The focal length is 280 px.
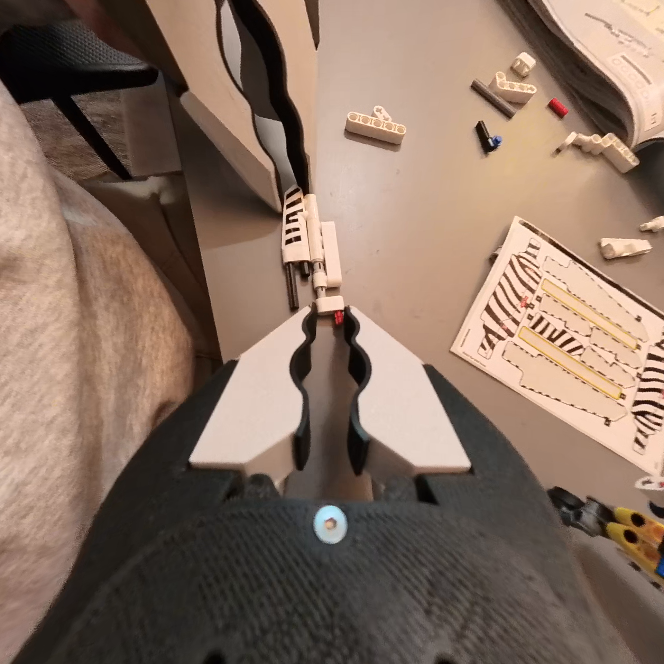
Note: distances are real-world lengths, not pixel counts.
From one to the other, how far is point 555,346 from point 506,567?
171mm

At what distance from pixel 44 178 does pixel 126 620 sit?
181 millimetres

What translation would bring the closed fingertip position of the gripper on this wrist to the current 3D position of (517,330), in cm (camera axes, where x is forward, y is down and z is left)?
(1.8, 1.3, -11.4)

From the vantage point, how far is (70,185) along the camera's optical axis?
184 mm

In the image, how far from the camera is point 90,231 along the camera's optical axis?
16.2 cm

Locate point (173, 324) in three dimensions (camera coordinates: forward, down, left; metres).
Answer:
(0.166, -0.004, 0.095)

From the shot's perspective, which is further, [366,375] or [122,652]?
[366,375]

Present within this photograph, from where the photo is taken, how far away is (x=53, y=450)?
11.0 cm

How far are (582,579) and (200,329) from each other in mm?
212

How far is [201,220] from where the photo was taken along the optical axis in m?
0.16

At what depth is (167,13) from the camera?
10.1cm

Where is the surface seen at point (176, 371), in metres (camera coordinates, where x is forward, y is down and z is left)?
(0.159, 0.022, 0.089)

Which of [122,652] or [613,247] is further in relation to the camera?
[613,247]

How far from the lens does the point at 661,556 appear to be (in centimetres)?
10.8

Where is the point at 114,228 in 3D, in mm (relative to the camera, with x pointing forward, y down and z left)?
(176, -66, 137)

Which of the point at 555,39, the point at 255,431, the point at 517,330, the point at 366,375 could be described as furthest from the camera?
the point at 555,39

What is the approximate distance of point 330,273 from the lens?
156 millimetres

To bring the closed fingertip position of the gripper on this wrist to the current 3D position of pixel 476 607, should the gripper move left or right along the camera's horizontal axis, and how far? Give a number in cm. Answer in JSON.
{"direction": "right", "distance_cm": 2.1}

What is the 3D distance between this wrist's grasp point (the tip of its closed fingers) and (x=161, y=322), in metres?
0.10

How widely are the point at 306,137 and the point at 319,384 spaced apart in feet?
0.42

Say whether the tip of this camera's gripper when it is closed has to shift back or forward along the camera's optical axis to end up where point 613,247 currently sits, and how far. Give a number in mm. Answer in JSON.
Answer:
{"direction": "forward", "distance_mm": 35}

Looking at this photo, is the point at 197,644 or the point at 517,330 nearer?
the point at 197,644

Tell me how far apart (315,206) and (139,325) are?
122 mm

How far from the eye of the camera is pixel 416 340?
16.2 cm

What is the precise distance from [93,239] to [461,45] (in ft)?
0.97

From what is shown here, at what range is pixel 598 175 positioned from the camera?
208 mm

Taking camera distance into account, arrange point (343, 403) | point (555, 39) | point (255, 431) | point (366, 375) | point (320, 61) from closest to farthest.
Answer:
1. point (255, 431)
2. point (366, 375)
3. point (343, 403)
4. point (320, 61)
5. point (555, 39)
